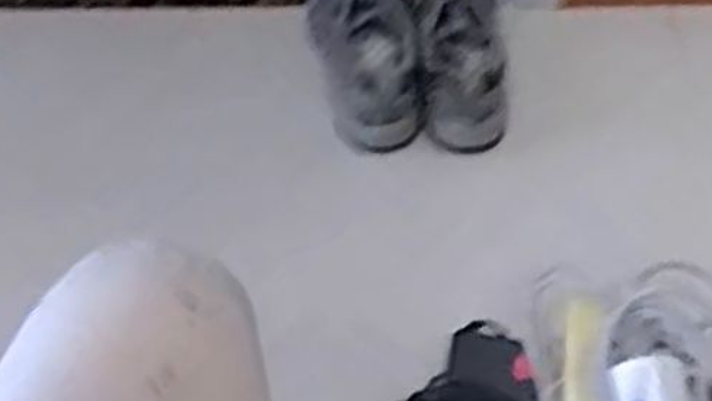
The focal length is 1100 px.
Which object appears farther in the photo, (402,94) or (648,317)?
(402,94)

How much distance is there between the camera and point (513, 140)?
121.7cm

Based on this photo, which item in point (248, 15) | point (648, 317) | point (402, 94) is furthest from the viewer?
point (248, 15)

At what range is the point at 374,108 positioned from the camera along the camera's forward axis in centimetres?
115.4

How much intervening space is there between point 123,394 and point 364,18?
0.767 m

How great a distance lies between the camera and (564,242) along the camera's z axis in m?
1.176

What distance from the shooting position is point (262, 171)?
1182mm

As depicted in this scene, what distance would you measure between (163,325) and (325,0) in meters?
0.839

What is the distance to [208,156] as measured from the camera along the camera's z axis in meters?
1.184

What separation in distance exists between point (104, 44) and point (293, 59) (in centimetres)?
23.6

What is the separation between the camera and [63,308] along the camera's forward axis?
50.4 centimetres

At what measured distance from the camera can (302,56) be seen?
1207 millimetres

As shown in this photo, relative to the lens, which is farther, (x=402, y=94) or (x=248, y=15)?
(x=248, y=15)

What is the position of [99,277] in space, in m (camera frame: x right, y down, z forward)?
(-0.118, 0.036, 0.502)

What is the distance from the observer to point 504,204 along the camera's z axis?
1.192 m

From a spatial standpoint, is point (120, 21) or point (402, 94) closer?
point (402, 94)

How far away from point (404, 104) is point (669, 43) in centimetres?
36.0

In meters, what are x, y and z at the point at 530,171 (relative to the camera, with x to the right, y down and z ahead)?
(0.183, -0.032, 1.203)

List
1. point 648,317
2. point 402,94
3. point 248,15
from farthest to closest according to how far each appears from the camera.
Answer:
point 248,15 > point 402,94 > point 648,317

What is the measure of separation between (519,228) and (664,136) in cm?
20.2

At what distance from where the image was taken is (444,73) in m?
1.149

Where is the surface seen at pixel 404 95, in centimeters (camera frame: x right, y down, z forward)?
(4.8, -10.7, 113.3)

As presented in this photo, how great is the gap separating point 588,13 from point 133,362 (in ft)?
3.208
